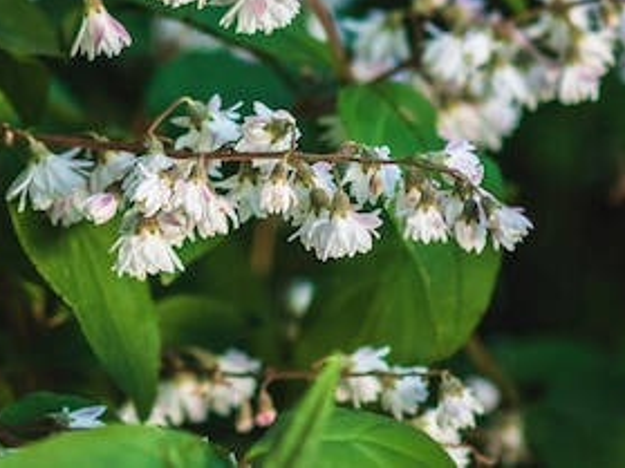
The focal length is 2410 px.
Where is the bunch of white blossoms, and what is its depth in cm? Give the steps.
Pixel: (258, 186)
Edge pixels: (16, 178), (527, 218)
Span in pixels = sqrt((527 - 16)^2 + (218 - 178)^2) = 513 px
Physical span: about 12.6 cm
Depth = focal length * physical span / span in pixels = 2410 * 12.6 / 513 = 59.2 cm
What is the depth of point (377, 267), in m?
0.700
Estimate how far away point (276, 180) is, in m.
0.583
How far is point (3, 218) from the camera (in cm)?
65.2
